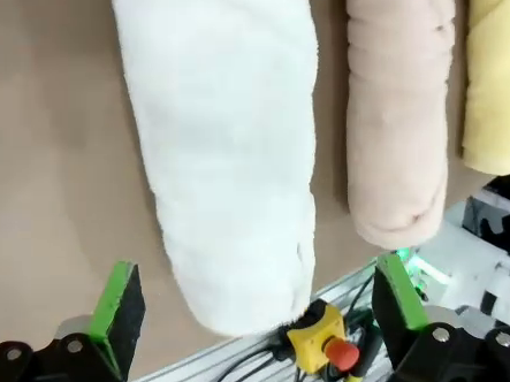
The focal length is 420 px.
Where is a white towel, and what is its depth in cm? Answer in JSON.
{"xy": [212, 10], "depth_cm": 15.2}
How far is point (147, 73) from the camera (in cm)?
16.2
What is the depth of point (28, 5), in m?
0.171
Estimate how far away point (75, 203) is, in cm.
21.1
